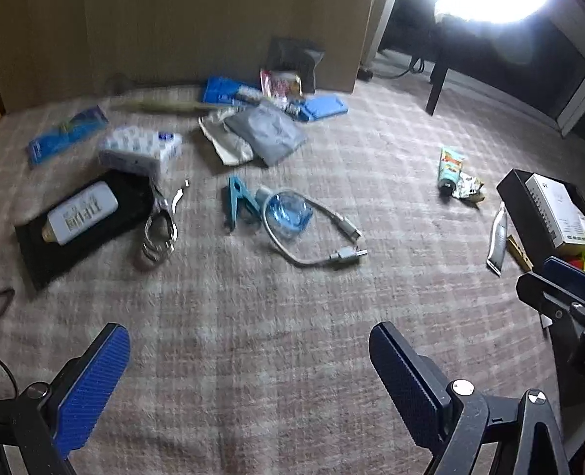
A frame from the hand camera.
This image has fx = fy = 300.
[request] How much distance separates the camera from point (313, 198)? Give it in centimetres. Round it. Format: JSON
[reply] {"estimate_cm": 29}
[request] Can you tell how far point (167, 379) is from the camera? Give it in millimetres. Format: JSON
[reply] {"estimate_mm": 184}
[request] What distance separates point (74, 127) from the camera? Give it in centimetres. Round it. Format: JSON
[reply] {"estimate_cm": 27}
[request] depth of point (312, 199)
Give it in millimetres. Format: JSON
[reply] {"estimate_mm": 288}
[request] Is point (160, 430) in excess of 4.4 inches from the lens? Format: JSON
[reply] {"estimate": true}
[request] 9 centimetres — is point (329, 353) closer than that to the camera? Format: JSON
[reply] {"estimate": false}
